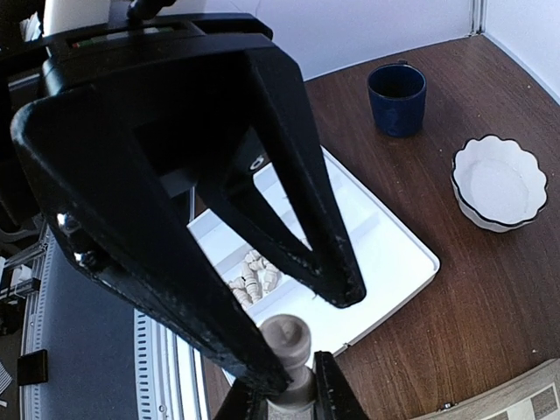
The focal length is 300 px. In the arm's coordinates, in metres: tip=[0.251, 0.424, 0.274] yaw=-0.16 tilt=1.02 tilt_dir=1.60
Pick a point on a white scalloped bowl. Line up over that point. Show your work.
White scalloped bowl: pixel (499, 179)
Going straight down, the gripper lands at: (289, 366)
Offset right in the picture: about 0.237 m
Offset up in the picture: about 0.210 m
Picture right, in the arm's axes = (cos(yaw), sin(yaw)) = (cos(-0.16), sin(-0.16)) = (0.987, -0.159)
Picture up, in the arm's axes = (-sin(yaw), cos(yaw)) = (0.159, 0.987)
Move = offset right * picture right + offset up * picture up = 0.237 * (0.987, -0.159) + 0.210 * (0.159, 0.987) = (0.267, 0.170) m
Goal = tip + move = (0.251, 0.424) + (0.267, 0.170) = (0.518, 0.594) m
Length of the move = sqrt(0.267^2 + 0.170^2) = 0.317 m
Lined up before moving (within 0.02 m)? 0.317 >= 0.02, so no
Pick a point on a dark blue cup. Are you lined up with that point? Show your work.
Dark blue cup: pixel (395, 85)
Going straight down, the gripper lands at: (289, 366)
Offset right in the picture: about 0.127 m
Offset up in the picture: about 0.388 m
Picture right, in the arm's axes = (cos(yaw), sin(yaw)) = (cos(-0.16), sin(-0.16)) = (0.987, -0.159)
Picture up, in the arm's axes = (-sin(yaw), cos(yaw)) = (0.159, 0.987)
Move = offset right * picture right + offset up * picture up = 0.127 * (0.987, -0.159) + 0.388 * (0.159, 0.987) = (0.187, 0.363) m
Goal = tip + move = (0.251, 0.424) + (0.187, 0.363) = (0.438, 0.787) m
Length of the move = sqrt(0.187^2 + 0.363^2) = 0.408 m
Lined up (within 0.02 m)? 0.408 >= 0.02, so no
